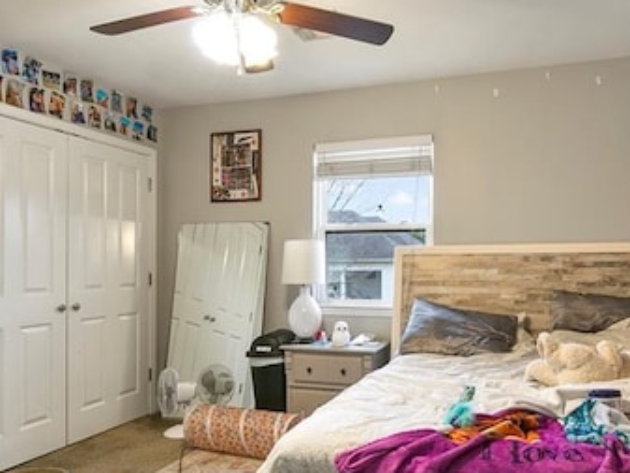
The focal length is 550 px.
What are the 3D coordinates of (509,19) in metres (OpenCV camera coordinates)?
(1.00, -1.10, 2.78)

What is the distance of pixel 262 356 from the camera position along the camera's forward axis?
12.0 ft

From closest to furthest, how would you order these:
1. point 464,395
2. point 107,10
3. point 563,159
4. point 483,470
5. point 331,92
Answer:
point 483,470
point 464,395
point 107,10
point 563,159
point 331,92

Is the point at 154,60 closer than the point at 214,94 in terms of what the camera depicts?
Yes

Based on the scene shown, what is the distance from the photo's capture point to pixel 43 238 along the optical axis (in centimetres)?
350

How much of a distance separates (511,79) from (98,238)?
2.97m

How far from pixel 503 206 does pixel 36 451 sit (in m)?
3.29

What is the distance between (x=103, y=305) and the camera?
395cm

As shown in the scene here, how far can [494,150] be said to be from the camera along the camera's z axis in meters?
3.56

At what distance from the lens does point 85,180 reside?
3.81 metres

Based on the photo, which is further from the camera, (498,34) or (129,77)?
(129,77)

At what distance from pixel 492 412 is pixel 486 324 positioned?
1.44 metres

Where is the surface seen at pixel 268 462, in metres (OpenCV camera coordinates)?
(-0.13, 0.66, 1.57)

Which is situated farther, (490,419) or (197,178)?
(197,178)

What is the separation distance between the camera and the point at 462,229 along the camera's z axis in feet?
11.9

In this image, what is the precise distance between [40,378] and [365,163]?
2.51 m

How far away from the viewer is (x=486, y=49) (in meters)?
3.17

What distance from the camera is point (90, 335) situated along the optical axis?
3.84 m

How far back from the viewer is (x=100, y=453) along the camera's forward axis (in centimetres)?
346

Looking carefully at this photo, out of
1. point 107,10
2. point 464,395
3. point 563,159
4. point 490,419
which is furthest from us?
point 563,159

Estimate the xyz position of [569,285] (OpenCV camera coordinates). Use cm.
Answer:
(156, 30, 323)

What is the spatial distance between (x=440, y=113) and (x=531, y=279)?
1269 mm

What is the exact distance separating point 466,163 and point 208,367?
2.25 meters
